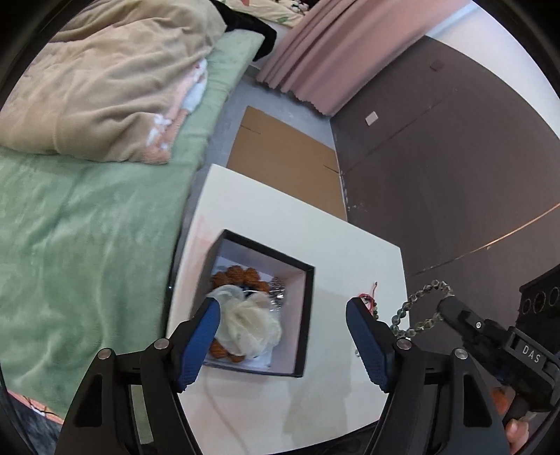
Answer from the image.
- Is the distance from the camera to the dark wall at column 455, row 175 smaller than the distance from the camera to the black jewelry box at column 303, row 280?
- no
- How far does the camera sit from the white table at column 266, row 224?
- 28.8 centimetres
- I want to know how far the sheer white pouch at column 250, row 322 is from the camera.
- 19.1 centimetres
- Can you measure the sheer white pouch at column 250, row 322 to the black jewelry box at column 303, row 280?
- 7.1 centimetres
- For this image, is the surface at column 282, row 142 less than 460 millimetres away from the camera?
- no
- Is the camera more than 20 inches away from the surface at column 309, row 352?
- no
